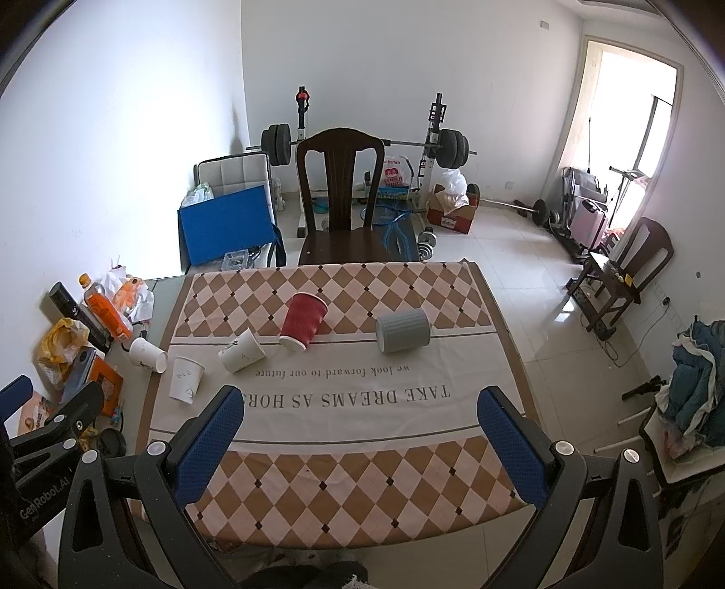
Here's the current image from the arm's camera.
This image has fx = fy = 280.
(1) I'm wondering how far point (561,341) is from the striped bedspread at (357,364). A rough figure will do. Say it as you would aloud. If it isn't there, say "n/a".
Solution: n/a
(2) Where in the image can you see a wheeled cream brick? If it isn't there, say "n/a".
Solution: n/a
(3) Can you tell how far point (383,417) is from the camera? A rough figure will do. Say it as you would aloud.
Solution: twenty-one inches
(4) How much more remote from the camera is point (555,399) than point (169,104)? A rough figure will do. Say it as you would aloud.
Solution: nineteen inches
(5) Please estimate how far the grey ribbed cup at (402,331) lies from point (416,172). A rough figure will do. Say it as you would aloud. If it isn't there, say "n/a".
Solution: eighty-two inches
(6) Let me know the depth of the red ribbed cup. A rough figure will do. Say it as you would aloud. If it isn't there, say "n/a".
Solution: twenty-three inches
